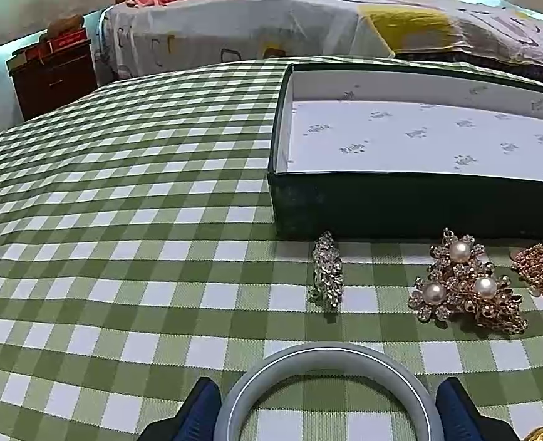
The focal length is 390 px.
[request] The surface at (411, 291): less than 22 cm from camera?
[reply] Yes
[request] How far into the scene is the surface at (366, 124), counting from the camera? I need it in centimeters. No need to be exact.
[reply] 29 cm
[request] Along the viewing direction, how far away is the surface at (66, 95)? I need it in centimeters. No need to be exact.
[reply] 181 cm
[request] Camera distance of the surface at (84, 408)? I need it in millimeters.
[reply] 118 mm
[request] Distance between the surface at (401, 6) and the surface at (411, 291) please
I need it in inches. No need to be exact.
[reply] 25 in
